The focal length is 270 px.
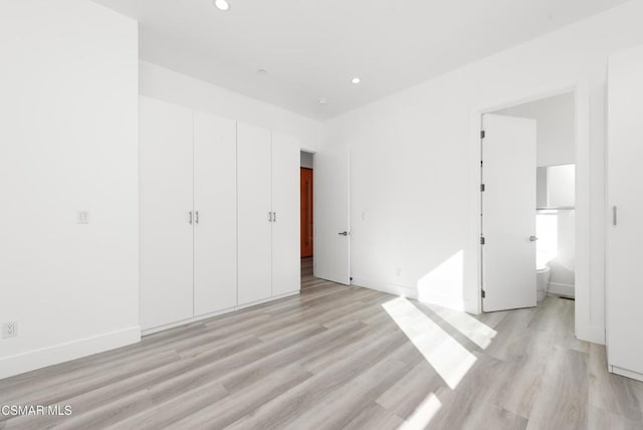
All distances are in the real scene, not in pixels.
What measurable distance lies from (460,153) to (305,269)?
3.84 m

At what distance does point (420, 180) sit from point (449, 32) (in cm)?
168

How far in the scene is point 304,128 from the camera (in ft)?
16.0

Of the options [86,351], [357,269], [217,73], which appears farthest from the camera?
[357,269]

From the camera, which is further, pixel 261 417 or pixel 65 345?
pixel 65 345

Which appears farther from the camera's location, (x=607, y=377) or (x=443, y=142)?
(x=443, y=142)

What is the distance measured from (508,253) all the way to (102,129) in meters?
4.54

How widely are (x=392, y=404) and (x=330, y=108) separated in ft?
13.5

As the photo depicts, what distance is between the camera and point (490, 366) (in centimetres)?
205

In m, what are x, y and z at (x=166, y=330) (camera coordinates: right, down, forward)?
(-1.64, 1.22, 2.81)

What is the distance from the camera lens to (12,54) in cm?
199

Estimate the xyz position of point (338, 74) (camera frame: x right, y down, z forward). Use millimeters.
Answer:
(214, -1812, 3438)

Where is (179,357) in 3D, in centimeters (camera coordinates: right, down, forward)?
(-120, 120, 224)

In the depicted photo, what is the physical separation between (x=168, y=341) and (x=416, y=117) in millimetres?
3966

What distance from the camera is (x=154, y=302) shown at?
2.71 meters

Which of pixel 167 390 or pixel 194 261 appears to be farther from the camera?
pixel 194 261

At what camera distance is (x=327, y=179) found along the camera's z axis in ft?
15.6

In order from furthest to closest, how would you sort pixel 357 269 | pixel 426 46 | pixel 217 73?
pixel 357 269
pixel 217 73
pixel 426 46

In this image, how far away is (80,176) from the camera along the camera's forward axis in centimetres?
225

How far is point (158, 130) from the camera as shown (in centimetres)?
273

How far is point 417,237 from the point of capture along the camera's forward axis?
12.1 feet

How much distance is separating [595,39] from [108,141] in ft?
14.7

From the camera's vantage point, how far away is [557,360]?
83.8 inches
